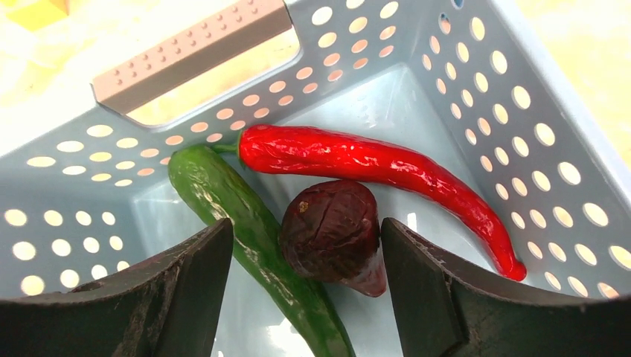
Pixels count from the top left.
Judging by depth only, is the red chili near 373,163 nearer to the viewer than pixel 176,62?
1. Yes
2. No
2.
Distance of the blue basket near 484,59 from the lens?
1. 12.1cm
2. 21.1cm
1.
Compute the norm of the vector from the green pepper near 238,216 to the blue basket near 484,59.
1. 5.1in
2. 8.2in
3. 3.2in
1.
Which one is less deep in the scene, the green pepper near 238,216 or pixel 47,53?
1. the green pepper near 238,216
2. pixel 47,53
1.
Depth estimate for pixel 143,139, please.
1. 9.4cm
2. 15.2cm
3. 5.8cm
2.
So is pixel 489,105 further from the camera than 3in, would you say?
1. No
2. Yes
2.
